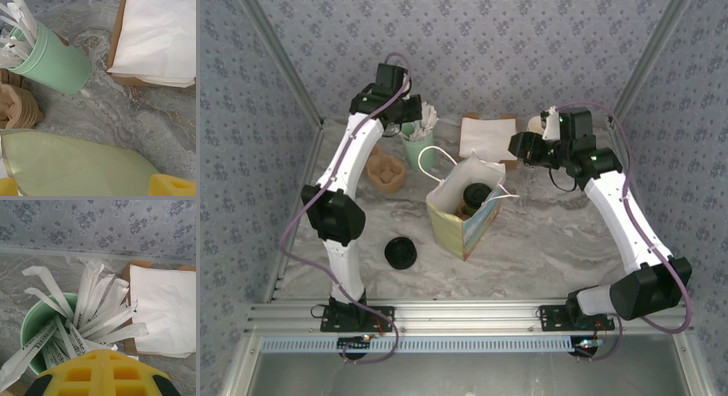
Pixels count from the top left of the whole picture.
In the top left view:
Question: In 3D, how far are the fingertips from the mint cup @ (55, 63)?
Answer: About 35.3 cm

